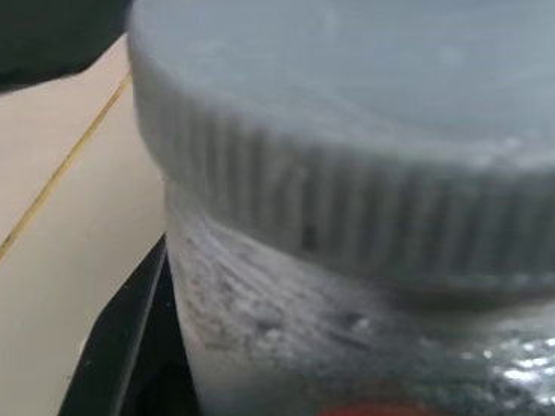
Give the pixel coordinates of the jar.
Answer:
[423, 338]

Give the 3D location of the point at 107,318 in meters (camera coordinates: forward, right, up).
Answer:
(0.069, -0.019, -0.012)

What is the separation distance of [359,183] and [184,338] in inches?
1.16

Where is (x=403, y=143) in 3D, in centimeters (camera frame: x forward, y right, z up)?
(4.4, 0.9, 0.5)

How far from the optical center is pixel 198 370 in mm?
63

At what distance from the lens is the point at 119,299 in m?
0.072

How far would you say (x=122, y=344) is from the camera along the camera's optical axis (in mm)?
64

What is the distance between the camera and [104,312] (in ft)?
0.231

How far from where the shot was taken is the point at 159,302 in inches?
2.71

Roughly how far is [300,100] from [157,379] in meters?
0.035

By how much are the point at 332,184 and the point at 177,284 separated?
2.3 centimetres

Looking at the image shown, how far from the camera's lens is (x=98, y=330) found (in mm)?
67

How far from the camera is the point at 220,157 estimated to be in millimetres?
51

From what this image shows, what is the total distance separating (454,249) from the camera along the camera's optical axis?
0.047 m

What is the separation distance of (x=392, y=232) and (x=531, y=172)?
0.011 metres
